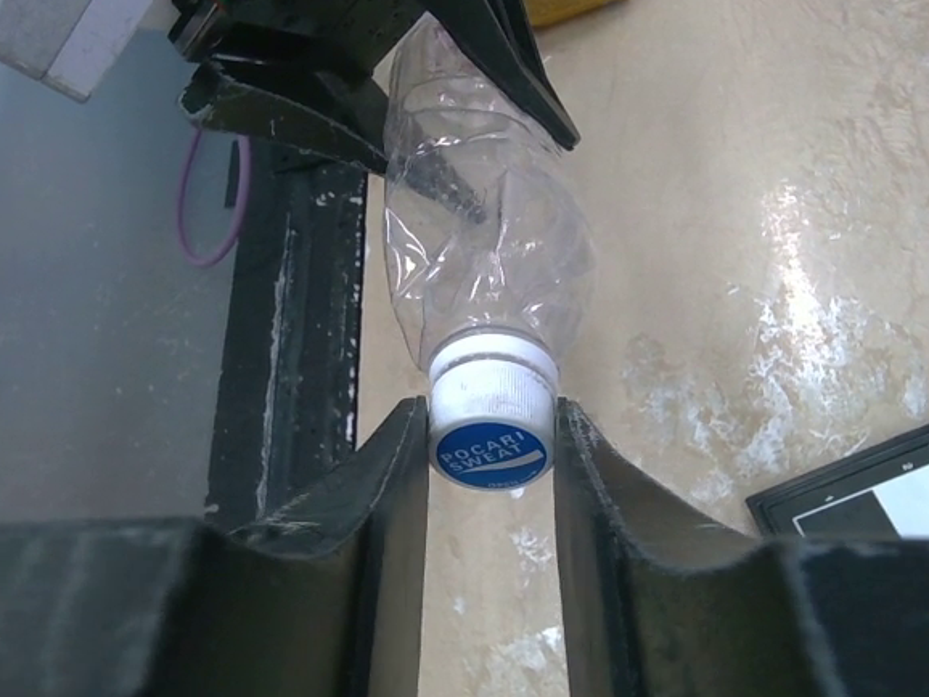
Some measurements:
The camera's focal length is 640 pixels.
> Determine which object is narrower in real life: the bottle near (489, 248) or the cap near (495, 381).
The cap.
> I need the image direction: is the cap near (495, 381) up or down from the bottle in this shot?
Down.
